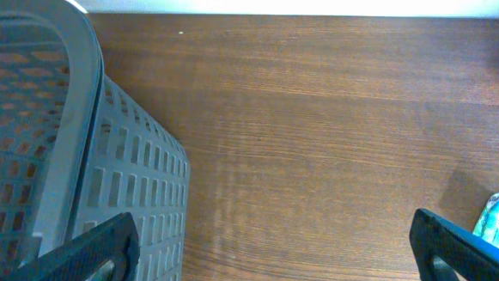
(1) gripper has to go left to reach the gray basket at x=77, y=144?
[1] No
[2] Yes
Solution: 2
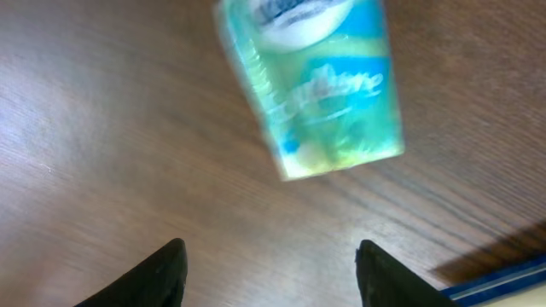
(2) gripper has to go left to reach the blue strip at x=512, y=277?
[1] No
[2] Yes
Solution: 1
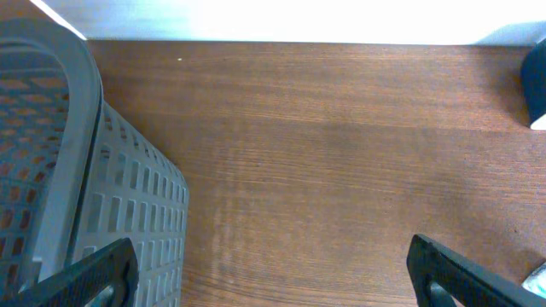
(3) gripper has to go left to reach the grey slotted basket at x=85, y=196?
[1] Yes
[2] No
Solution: 1
